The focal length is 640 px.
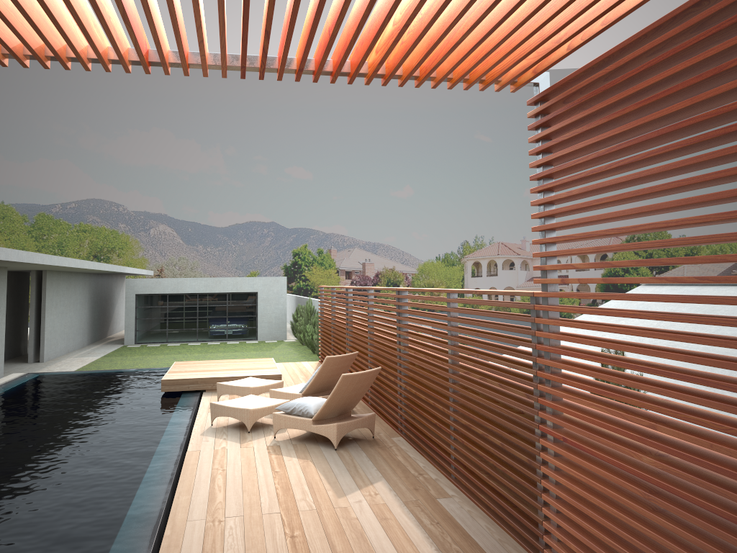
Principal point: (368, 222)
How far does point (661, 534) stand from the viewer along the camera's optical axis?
297 cm

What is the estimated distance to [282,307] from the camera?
28.2 meters

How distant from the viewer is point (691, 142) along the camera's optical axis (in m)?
2.75

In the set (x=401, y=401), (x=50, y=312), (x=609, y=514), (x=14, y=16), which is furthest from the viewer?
(x=50, y=312)

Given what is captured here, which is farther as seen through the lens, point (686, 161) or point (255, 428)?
point (255, 428)

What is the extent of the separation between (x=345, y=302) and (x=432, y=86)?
7541 millimetres

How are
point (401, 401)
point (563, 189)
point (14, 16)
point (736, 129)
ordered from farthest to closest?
point (401, 401) > point (563, 189) > point (14, 16) > point (736, 129)

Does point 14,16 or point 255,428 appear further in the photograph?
point 255,428

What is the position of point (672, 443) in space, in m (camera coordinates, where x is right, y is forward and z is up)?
(1.41, 2.95, -1.02)

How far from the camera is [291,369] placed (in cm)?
1347

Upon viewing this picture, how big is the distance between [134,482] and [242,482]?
101 cm

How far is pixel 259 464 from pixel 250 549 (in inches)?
82.1

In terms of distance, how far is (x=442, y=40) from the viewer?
3.34m

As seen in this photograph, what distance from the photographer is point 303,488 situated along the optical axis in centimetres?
565

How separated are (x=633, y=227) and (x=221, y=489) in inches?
170

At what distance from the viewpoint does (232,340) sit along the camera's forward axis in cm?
2774

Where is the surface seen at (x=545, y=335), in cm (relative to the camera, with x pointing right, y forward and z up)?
(112, 403, -71)

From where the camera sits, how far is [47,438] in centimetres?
769

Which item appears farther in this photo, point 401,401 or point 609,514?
point 401,401

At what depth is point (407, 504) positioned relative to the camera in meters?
5.21

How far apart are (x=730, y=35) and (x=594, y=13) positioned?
647 mm

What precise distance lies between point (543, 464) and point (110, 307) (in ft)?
102

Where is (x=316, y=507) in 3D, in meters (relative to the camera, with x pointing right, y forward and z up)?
(-0.42, 5.17, -2.31)
